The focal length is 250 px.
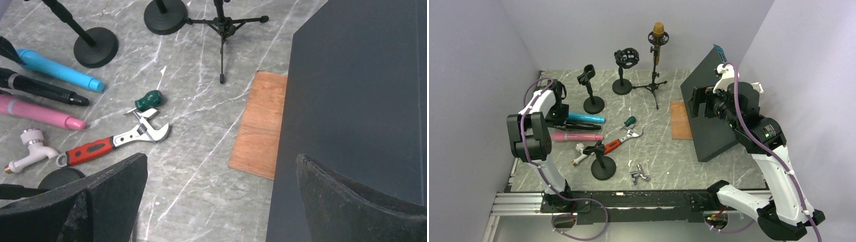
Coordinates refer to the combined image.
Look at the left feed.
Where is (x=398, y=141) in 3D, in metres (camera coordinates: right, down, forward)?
(0.182, 0.020, 0.236)

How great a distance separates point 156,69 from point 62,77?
215 mm

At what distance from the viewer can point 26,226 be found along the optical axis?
6.5 cm

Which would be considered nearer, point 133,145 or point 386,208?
point 386,208

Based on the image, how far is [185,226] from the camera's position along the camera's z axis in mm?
488

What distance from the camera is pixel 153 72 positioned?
607 millimetres

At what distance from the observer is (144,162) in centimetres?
14.4

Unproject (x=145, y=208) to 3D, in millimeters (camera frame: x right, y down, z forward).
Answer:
(-136, 174, 510)

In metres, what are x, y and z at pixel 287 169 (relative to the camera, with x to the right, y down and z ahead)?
(0.126, 0.082, 0.422)

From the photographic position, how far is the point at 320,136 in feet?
1.182

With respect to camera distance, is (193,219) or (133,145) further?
(133,145)

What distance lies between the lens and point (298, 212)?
1.184ft

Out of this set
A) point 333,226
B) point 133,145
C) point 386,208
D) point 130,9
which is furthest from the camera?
point 130,9

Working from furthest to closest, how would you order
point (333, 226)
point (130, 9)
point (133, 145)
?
point (130, 9) > point (133, 145) > point (333, 226)

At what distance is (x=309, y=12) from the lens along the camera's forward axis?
59.8 cm

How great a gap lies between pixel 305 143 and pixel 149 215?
330mm

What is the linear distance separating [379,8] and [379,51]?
0.062m

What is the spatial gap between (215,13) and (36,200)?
2.059 feet

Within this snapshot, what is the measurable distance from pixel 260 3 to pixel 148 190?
50.9cm

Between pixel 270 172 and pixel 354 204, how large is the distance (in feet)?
1.378

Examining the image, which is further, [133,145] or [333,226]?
[133,145]

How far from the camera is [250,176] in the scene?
0.498m

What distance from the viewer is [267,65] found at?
0.569 meters
